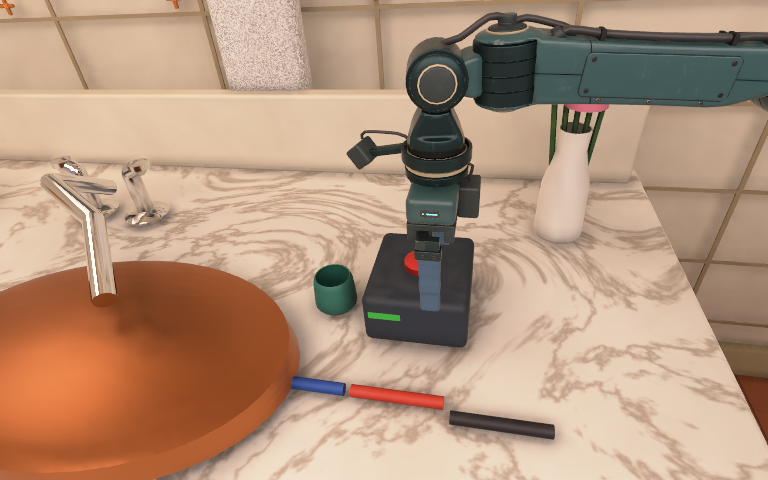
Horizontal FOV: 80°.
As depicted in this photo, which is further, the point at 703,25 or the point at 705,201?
the point at 705,201

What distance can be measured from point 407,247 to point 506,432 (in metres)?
0.321

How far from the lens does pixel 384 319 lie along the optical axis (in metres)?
0.694

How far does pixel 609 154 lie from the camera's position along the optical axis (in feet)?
3.389

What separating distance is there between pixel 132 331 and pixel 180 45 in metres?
0.988

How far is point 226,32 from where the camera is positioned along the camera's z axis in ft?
3.532

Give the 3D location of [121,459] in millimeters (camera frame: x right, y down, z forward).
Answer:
(-312, 261, 546)

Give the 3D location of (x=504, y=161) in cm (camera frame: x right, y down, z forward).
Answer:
(28.6, -18.7, 109.4)

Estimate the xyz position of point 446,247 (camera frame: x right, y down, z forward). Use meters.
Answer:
(0.104, 0.013, 0.767)

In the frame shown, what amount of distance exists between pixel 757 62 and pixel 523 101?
0.595ft

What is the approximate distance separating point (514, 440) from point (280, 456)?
298mm

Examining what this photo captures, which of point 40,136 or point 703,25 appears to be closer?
point 703,25

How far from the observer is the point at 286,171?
1232mm

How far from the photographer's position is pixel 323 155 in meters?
1.184

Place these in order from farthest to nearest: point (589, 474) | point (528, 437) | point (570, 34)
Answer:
point (528, 437) > point (589, 474) > point (570, 34)

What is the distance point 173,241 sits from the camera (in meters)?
0.997

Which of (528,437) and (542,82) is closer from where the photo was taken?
(542,82)

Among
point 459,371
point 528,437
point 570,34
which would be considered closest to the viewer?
point 570,34

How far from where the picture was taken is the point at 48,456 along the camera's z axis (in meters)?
0.550

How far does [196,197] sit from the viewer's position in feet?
3.770

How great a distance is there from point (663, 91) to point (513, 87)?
0.411 feet

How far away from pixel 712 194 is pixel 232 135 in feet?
4.365

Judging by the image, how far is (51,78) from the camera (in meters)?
1.509
